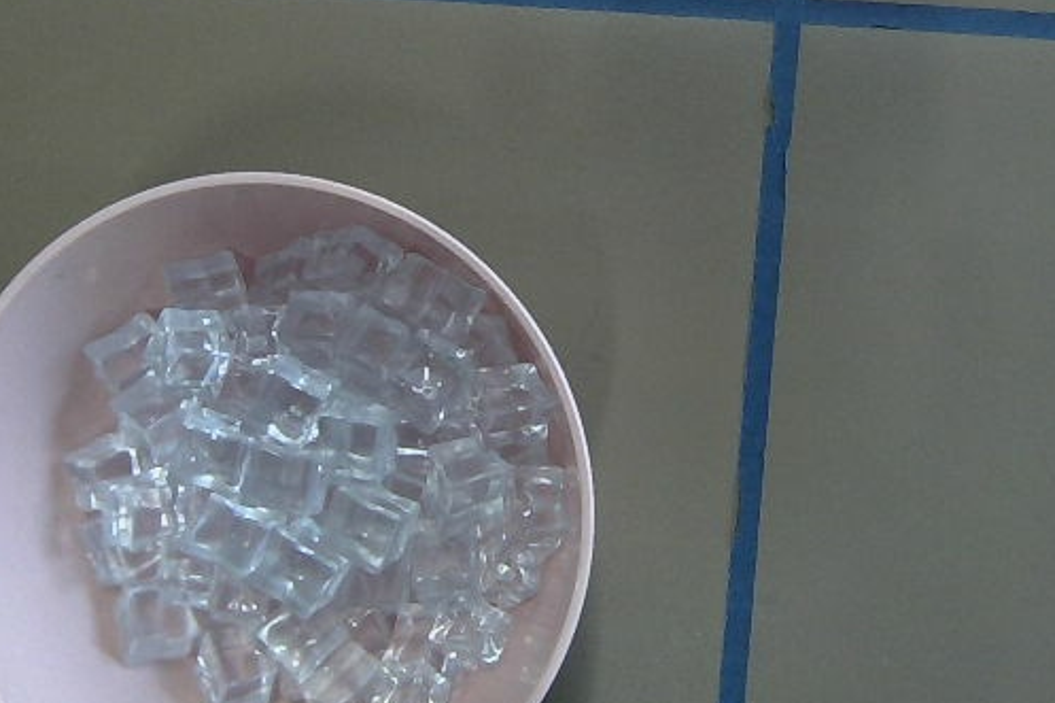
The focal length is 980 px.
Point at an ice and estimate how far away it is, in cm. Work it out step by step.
Pixel: (234, 670)
Opposite edges: (197, 681), (271, 659)
Size in the image = √((271 - 197)² + (681 - 659)²) = 77 px
Physical size ≈ 2.7 cm
Distance = focal length × physical size / size in the image = 980 × 2.7 / 77 = 34.4 cm
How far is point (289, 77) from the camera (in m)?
0.389
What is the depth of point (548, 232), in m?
0.382
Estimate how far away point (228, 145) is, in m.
0.390
